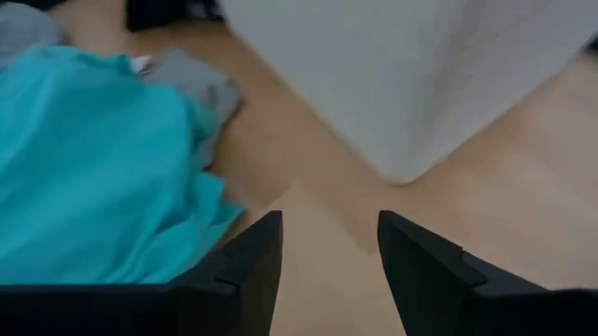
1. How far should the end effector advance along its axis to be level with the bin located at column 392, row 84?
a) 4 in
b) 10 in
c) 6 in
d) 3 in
a)
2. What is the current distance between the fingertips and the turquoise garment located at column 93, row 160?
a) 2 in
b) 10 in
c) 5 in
b)
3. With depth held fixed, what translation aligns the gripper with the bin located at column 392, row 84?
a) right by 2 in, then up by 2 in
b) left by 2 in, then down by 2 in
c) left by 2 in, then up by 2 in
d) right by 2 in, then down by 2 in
a)
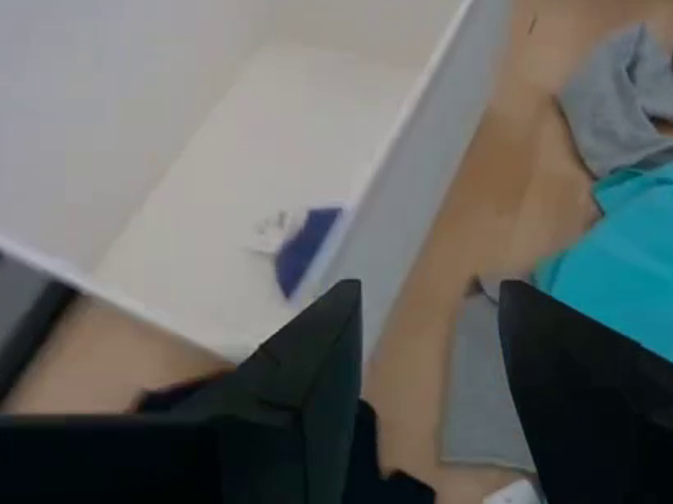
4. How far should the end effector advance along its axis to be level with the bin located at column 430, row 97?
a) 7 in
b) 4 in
a)
